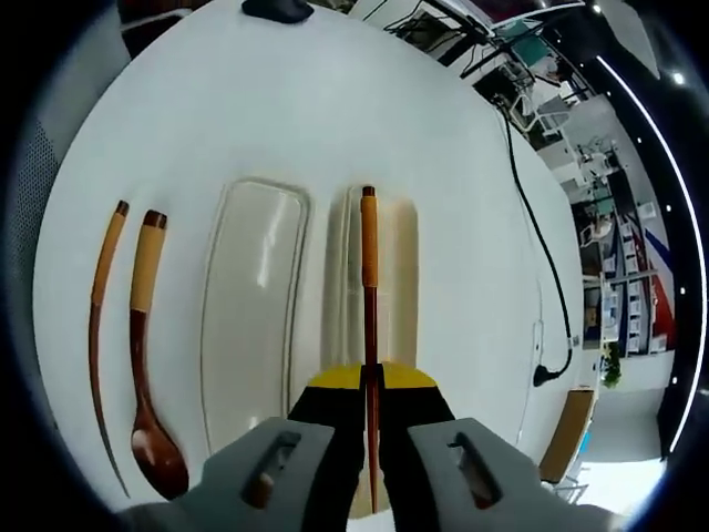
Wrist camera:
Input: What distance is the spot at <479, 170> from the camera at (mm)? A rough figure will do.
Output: about 262 mm
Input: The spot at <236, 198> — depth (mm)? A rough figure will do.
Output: about 120 mm
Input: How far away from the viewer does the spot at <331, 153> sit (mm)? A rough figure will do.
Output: about 159 mm
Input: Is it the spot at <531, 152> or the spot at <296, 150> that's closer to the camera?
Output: the spot at <296, 150>
